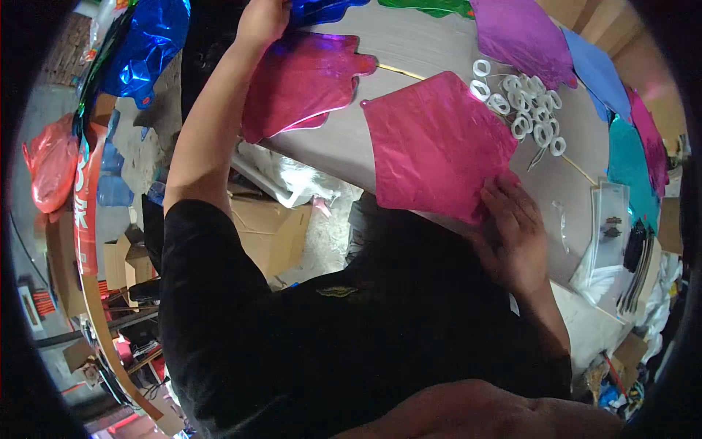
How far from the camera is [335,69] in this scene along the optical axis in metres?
0.324

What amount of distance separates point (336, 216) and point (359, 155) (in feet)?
2.692

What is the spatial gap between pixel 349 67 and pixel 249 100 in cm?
20.1

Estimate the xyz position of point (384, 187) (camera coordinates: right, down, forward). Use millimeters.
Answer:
(43, -35, 324)

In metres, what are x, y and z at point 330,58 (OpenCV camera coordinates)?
(-0.042, -0.271, 0.328)

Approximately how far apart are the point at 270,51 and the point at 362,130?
28.2 cm

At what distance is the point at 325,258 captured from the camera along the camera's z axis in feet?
3.753

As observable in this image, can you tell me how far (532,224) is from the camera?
22.6cm

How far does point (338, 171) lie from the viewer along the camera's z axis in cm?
33.6

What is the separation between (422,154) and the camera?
308 mm

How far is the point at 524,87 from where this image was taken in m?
0.248

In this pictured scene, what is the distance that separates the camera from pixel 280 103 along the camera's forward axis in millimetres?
344

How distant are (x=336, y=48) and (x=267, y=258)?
25.69 inches

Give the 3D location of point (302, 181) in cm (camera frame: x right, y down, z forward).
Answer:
(-16.3, -9.6, 68.3)

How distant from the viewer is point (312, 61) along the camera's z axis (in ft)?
1.103

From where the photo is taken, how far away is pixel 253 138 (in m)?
0.363

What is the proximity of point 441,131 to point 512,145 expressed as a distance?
0.398 feet
